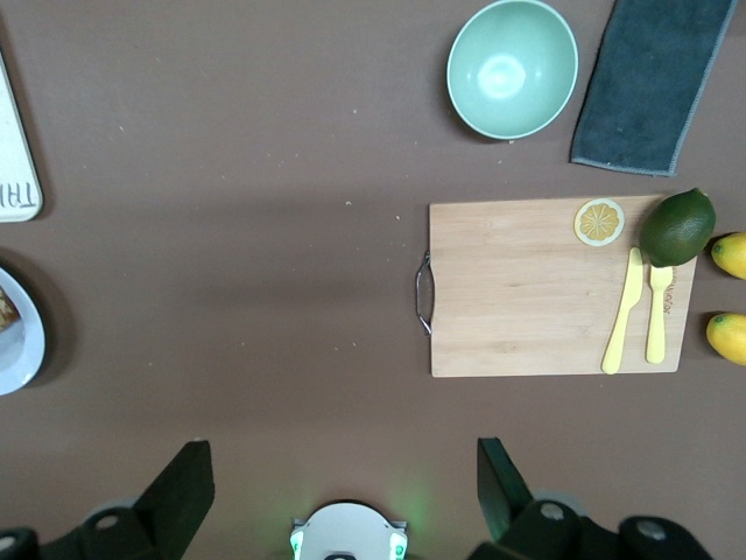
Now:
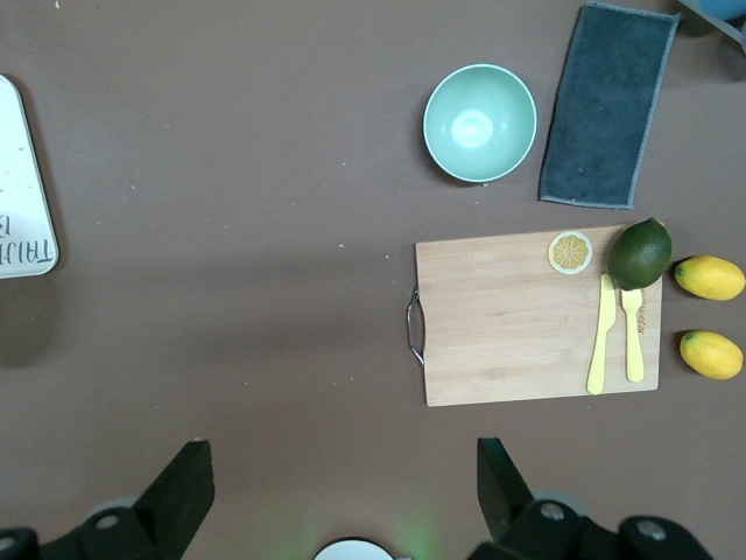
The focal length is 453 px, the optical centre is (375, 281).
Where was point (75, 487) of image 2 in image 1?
[70, 437]
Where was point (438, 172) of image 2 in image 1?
[460, 124]
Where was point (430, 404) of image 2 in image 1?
[435, 375]
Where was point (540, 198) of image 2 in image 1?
[571, 160]
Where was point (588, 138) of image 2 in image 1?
[632, 92]
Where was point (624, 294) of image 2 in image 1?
[653, 270]
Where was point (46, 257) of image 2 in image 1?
[29, 202]
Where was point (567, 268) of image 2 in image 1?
[593, 240]
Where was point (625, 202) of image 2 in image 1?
[666, 168]
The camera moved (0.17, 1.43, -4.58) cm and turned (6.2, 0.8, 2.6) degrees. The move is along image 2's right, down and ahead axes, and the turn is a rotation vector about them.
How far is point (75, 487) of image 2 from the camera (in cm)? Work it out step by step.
Same point in image 1: (70, 437)
Lens distortion: small
Corrected for the turn = (70, 437) rotated by (-6.2, -0.8, -2.6) degrees = (55, 511)
Shift in y = 511 - 487 = 24 px
Pixels from centre = 511 - 281 = 230 px
Depth = (focal length * move down - pixels from centre * move ahead) / shift = (453 * 1.43 - 230 * (-4.58)) / 24 = (647.79 - (-1053.4)) / 24 = 1701.19 / 24 = 70.9 cm
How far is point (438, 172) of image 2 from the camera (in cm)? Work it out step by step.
Same point in image 1: (460, 124)
Lens distortion: small
Corrected for the turn = (460, 124) rotated by (-6.2, -0.8, -2.6) degrees = (445, 174)
Shift in x = 445 - 438 = 7 px, too small to triangulate
Estimated depth ≈ 59.0 cm
